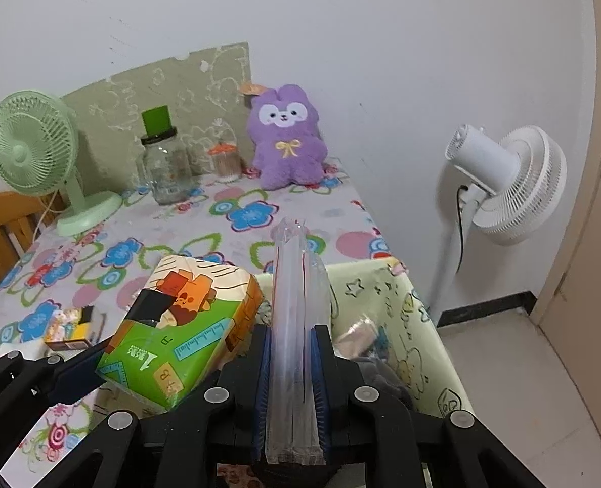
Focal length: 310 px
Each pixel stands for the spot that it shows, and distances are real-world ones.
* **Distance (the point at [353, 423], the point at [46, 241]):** 28.2 inches
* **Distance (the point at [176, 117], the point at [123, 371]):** 24.7 inches
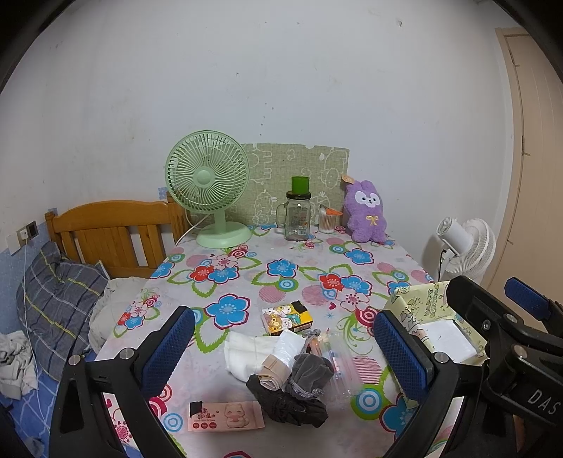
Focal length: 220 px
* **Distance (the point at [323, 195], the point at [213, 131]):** 17.1 inches
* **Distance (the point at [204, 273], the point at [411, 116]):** 34.2 inches
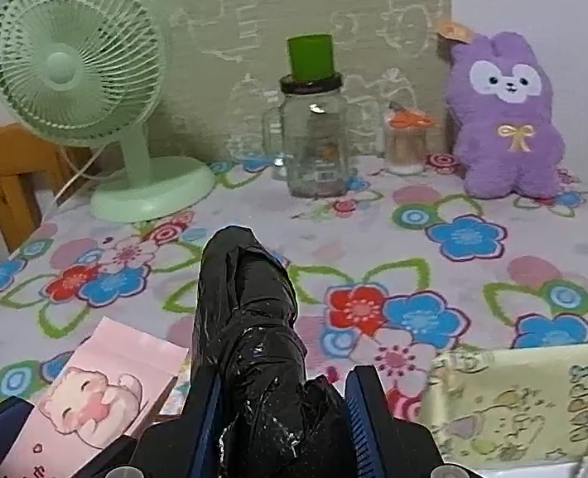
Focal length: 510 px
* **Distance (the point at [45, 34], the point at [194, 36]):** 10.0 inches
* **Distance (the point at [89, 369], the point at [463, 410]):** 6.8 inches
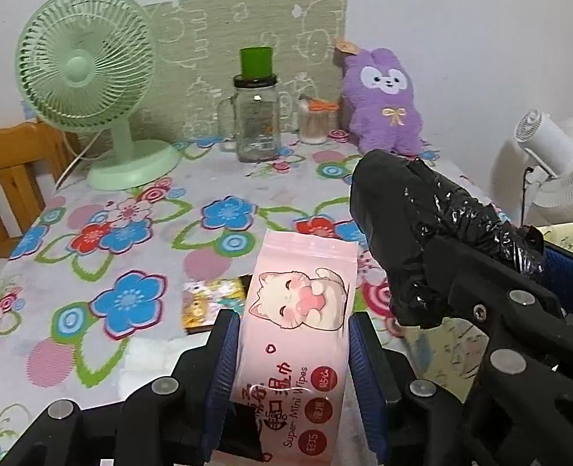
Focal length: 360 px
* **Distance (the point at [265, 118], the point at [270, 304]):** 18.3 inches
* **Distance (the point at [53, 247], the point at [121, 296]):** 6.4 inches
